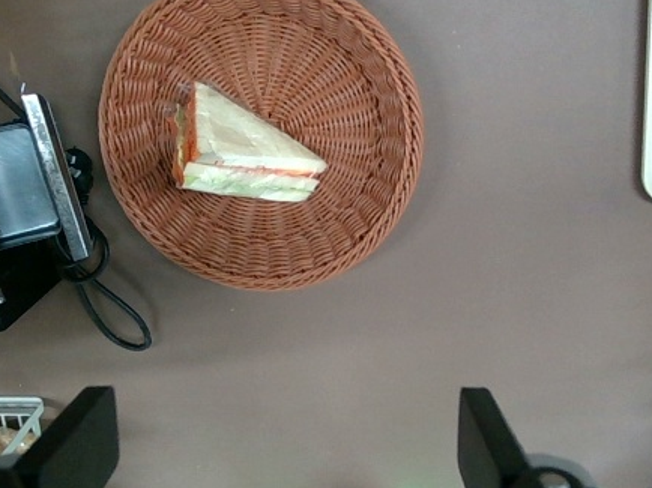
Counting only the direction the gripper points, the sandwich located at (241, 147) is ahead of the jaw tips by 332 mm.
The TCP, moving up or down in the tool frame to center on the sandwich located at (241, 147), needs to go 49 mm up.
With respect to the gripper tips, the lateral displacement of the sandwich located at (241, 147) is 65 mm to the left.
